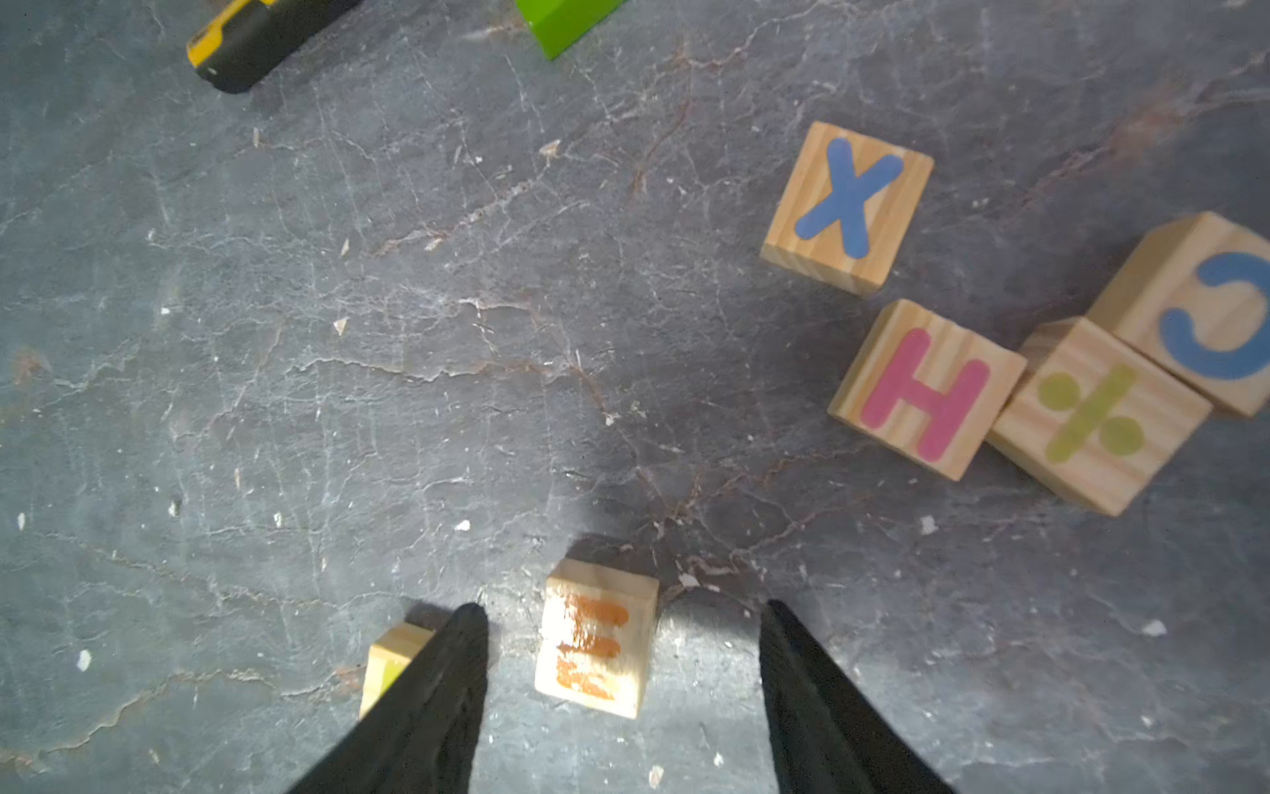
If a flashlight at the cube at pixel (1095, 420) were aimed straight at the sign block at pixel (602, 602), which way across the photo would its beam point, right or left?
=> left
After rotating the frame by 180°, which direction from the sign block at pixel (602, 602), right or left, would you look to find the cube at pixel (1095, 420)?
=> left
